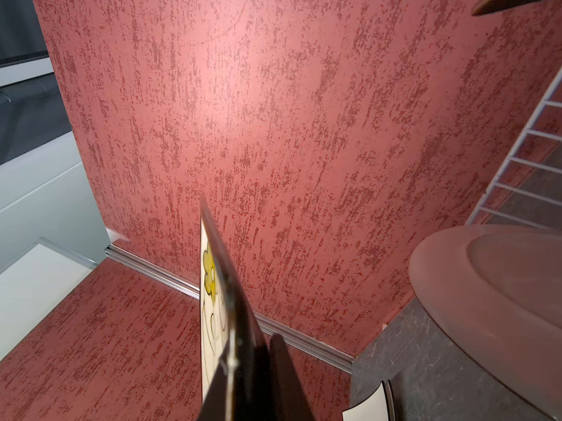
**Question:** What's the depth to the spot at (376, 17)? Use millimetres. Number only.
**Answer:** 370

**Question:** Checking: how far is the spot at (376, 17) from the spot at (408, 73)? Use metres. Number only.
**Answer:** 0.087

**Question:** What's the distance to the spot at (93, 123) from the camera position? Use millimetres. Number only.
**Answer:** 602

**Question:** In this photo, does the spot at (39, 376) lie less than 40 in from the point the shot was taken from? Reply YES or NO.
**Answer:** YES

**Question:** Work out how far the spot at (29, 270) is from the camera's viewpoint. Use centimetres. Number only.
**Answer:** 84.0

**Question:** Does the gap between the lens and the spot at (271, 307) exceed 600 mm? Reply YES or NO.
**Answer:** YES

